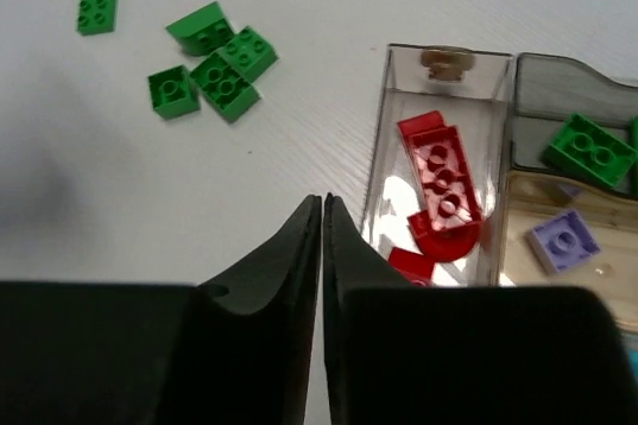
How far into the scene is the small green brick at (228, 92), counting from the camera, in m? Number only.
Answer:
0.372
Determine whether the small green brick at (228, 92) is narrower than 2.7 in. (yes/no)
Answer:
Yes
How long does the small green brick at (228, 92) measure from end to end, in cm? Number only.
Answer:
5.3
